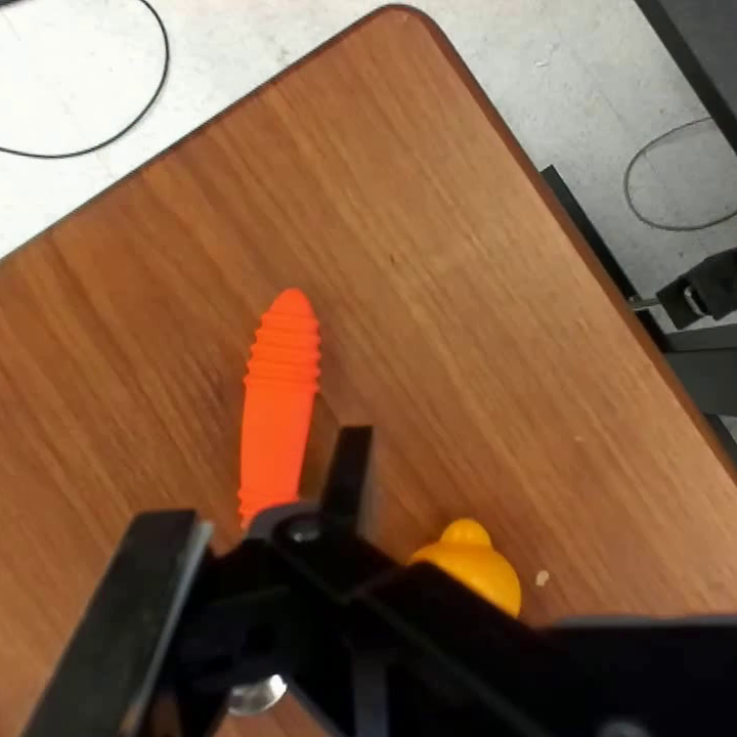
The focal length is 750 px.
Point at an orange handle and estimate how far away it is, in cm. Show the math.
Pixel: (278, 380)
Edges: (244, 404), (311, 410)
Apparent size = √((311 - 244)² + (410 - 404)²) = 67 px
Physical size ≈ 2.1 cm
Depth = focal length × physical size / apparent size = 750 × 2.1 / 67 = 23.5 cm
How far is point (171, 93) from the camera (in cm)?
117.0
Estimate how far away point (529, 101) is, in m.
1.16
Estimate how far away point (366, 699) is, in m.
0.10
